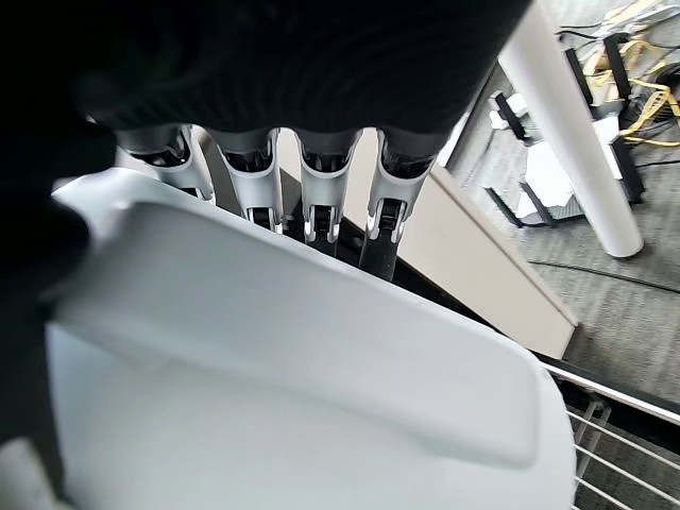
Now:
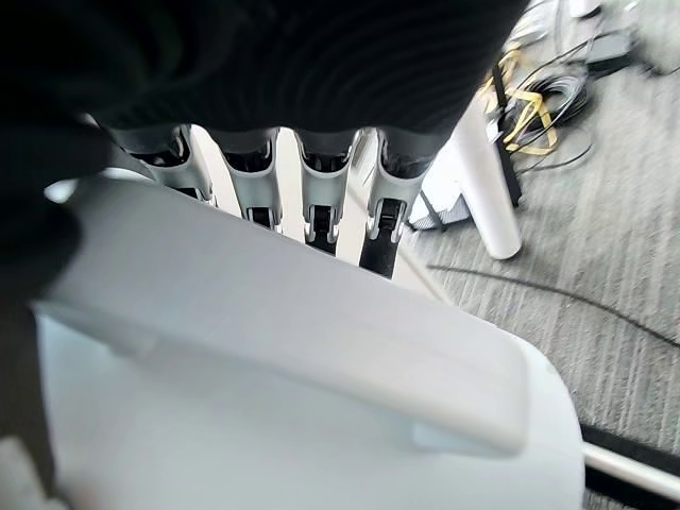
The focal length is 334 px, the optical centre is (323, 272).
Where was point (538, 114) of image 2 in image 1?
[667, 103]
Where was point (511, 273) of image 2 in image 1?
[630, 272]
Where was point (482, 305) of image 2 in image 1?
[596, 303]
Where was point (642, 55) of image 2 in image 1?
out of view
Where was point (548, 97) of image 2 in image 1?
[679, 83]
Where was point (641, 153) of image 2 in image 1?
out of view
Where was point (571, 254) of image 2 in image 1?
out of view
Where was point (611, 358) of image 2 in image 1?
out of view
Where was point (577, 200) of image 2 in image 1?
out of view
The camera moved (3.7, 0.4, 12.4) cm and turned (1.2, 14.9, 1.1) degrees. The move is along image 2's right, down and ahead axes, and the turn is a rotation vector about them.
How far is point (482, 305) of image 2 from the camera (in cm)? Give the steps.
In image 1: (596, 303)
Lens distortion: small
With the camera's turn undone = (596, 303) rotated by (-1.2, -14.9, -1.1) degrees = (475, 301)
Disparity in x = 475 - 482 = -7 px, too small to triangulate
Estimated depth: about 78.3 cm
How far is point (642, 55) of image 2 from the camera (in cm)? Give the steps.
In image 1: out of view, so can't triangulate
Estimated depth: about 87.5 cm
